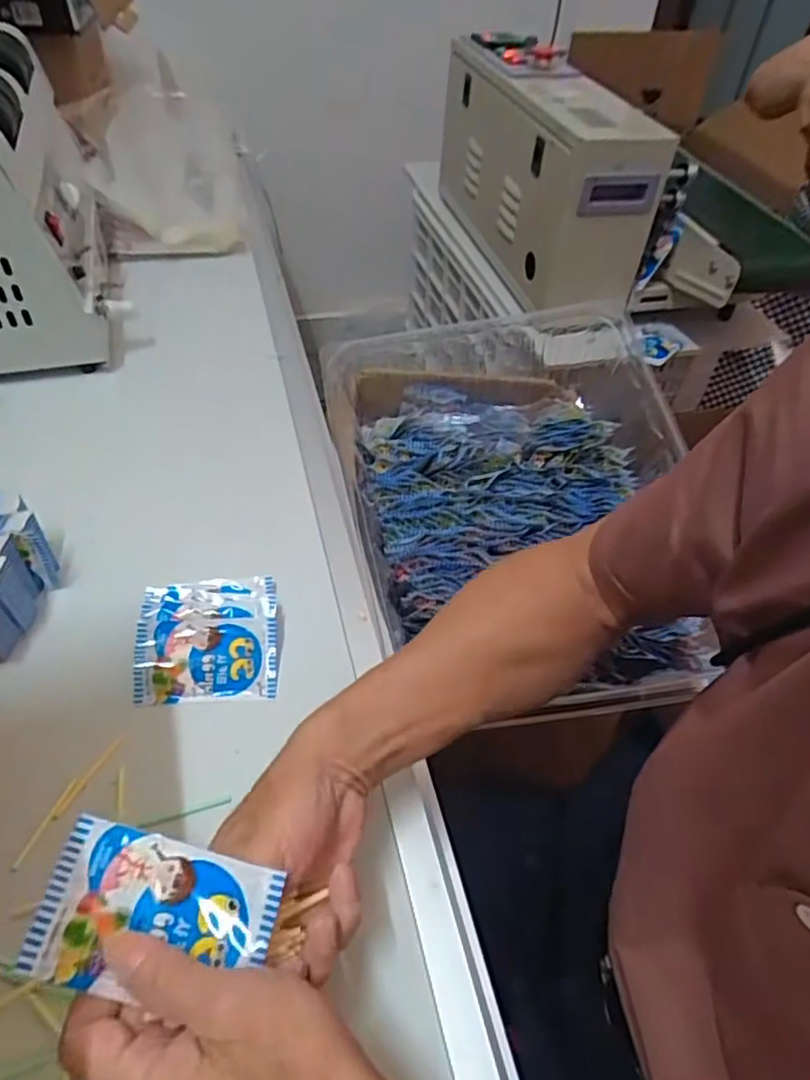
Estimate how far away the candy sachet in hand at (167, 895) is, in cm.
29.7
